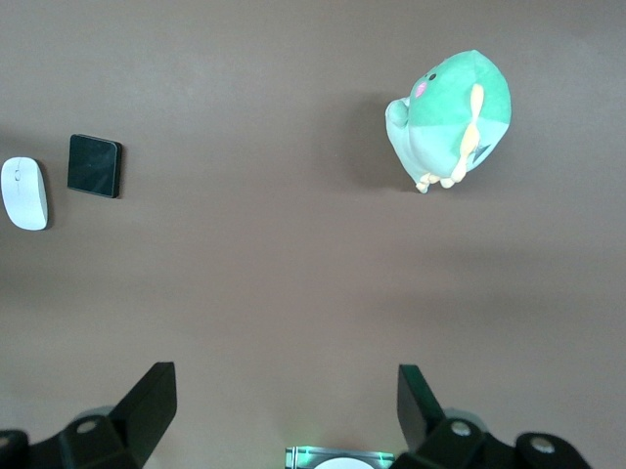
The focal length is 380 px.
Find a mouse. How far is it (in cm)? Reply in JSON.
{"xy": [21, 178], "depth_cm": 56.9}
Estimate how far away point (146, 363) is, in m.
0.65
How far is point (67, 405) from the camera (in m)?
0.67
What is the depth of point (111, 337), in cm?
63.9
